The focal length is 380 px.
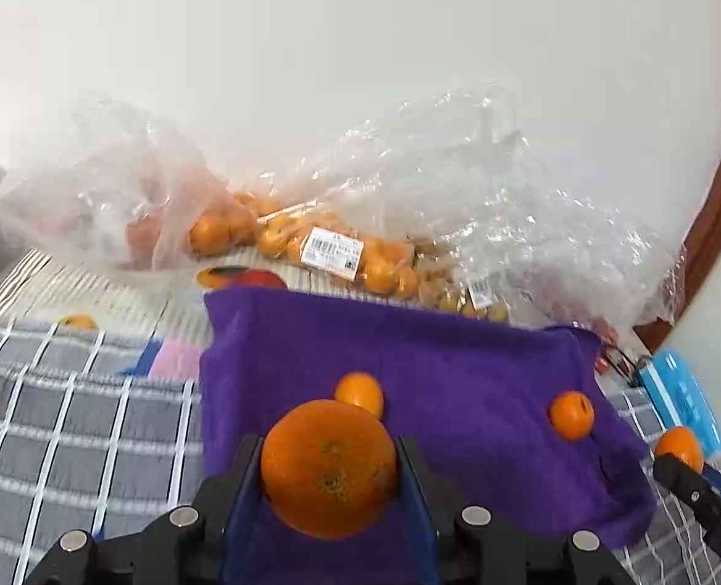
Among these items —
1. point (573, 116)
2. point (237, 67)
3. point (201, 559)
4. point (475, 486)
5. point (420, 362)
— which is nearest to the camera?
point (201, 559)

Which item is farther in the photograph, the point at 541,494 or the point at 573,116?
the point at 573,116

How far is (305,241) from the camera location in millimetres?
368

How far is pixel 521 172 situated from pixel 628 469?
0.342 m

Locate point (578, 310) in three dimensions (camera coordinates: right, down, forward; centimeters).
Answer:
(25.7, 1.2, 39.5)

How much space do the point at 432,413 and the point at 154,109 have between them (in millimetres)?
418

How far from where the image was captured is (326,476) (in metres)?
0.089

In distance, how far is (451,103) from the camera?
309 mm

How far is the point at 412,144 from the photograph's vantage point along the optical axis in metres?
0.352

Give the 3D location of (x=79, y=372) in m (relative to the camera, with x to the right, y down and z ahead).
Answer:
(-0.190, 0.048, 0.201)

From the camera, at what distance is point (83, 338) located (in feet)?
0.730

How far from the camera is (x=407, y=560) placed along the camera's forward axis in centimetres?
17.1

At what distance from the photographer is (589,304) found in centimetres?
38.7

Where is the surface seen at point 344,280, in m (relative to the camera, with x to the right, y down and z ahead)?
(-0.015, -0.012, 0.364)

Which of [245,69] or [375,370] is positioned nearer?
[375,370]

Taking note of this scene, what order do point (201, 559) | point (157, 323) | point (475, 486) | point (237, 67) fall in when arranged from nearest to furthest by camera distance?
1. point (201, 559)
2. point (475, 486)
3. point (157, 323)
4. point (237, 67)

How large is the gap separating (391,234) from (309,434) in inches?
12.24

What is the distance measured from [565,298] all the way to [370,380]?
27.5cm

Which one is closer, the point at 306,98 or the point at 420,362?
the point at 420,362

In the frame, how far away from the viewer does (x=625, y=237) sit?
28.2 cm

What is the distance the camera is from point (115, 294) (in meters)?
0.271

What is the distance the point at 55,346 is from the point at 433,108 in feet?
1.204

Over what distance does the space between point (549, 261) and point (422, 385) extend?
0.654ft
